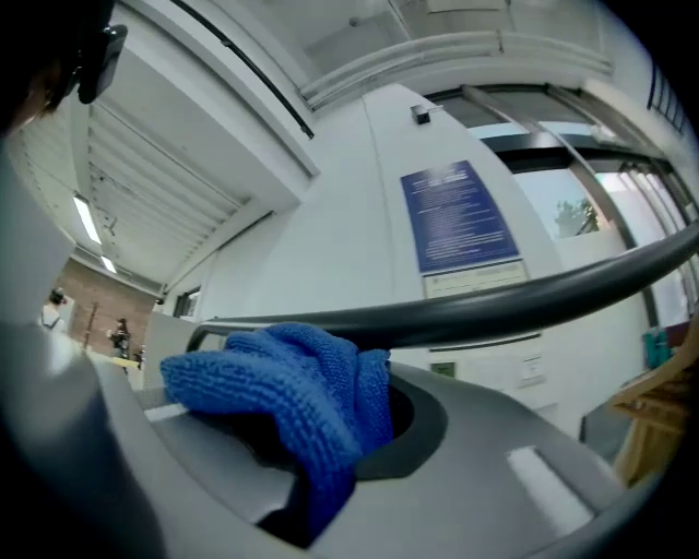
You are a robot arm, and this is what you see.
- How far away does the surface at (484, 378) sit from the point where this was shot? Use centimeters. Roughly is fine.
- In this image, the depth of the surface at (484, 378) is roughly 28 centimeters.
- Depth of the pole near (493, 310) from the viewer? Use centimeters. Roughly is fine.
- The pole near (493, 310) has a depth from the camera of 7 centimeters.
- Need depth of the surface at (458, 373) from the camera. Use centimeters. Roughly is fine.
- From the lens, the surface at (458, 373) is about 32 centimeters away.
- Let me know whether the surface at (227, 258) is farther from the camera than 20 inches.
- yes
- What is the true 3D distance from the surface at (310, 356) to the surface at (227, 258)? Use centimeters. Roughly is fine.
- The direct distance between the surface at (310, 356) and the surface at (227, 258) works out to 164 centimeters.
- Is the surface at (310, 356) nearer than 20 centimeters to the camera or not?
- yes
